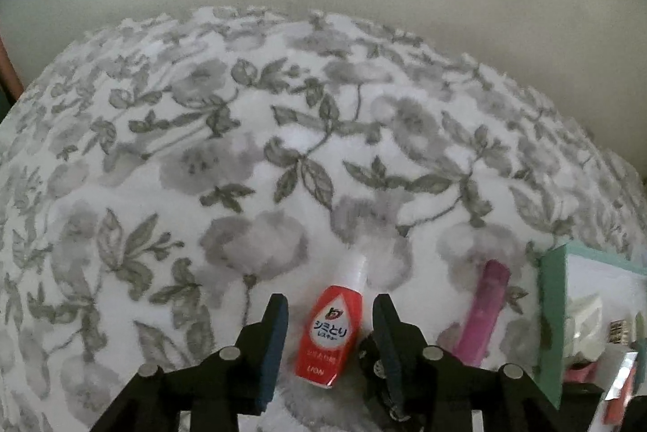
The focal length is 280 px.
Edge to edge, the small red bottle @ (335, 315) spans 3 cm.
